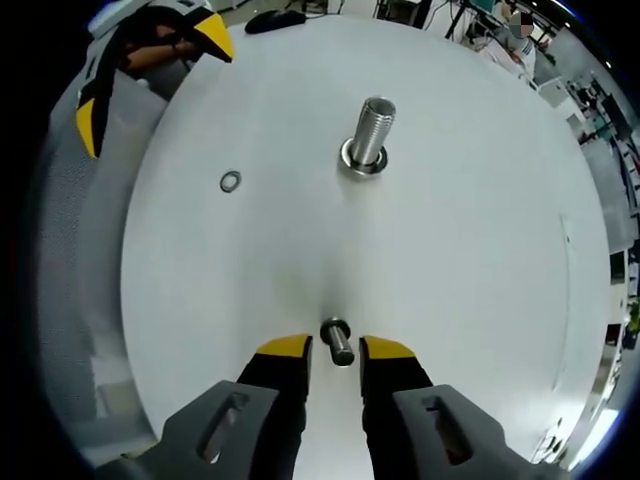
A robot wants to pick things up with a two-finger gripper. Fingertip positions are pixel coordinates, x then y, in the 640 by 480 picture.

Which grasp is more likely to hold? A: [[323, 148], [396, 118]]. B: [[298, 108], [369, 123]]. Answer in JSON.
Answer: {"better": "A", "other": "finger_hits_object"}

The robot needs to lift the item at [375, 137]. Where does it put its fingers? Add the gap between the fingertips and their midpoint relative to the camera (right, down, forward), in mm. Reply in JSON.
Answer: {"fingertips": [[326, 122], [410, 163]], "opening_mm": 61, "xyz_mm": [26, -66, 122]}

